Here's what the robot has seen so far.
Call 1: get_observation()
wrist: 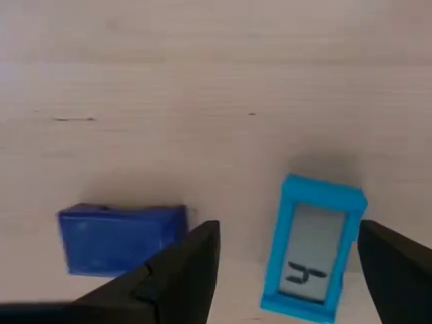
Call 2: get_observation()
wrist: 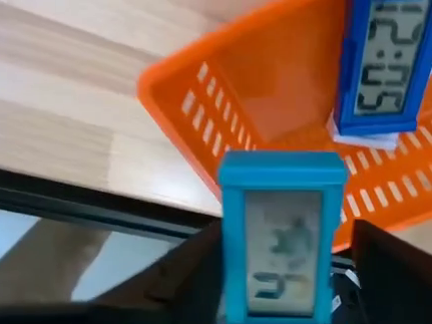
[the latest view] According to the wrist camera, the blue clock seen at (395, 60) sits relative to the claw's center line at 5.4 centimeters up.
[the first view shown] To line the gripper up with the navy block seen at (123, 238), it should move 7.6 centimeters left and 2.5 centimeters down.
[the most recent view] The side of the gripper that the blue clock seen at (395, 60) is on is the right.
